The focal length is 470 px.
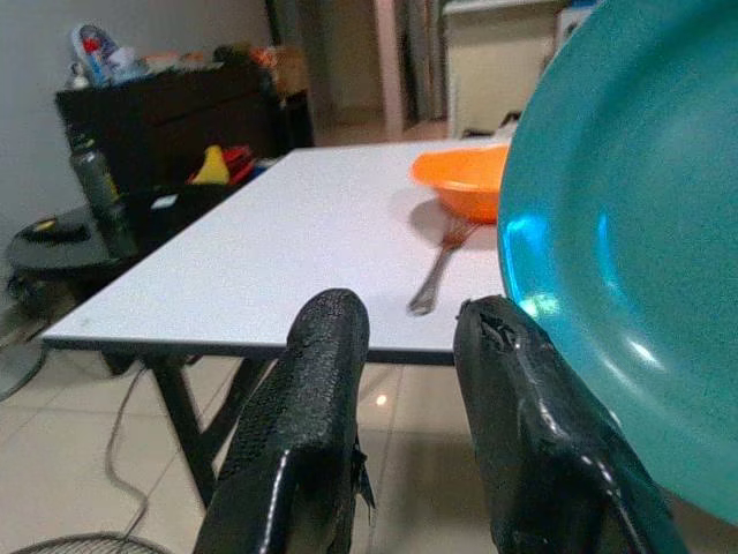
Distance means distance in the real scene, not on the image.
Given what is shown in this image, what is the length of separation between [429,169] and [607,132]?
0.451 metres

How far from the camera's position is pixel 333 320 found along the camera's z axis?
0.271ft

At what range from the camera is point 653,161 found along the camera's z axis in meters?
0.165

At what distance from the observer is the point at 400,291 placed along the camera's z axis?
1.456ft

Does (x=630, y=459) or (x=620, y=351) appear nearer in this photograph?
(x=630, y=459)

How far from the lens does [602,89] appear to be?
0.165 metres

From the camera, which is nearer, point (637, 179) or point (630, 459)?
point (630, 459)

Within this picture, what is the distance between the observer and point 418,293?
0.438 metres

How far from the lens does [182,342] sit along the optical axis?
413 mm

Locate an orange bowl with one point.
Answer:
[468,180]

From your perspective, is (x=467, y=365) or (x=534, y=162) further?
(x=534, y=162)

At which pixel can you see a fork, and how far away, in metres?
(436, 267), 0.478 metres

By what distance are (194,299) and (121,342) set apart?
79 millimetres

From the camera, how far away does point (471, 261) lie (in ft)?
1.581

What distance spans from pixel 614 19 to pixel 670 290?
9.3cm

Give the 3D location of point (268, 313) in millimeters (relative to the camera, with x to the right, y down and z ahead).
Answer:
(-99, 34, 438)

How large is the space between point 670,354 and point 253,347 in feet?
1.029

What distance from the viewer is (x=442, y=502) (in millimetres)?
889

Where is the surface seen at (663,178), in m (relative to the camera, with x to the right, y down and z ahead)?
(0.100, -0.034, 0.162)
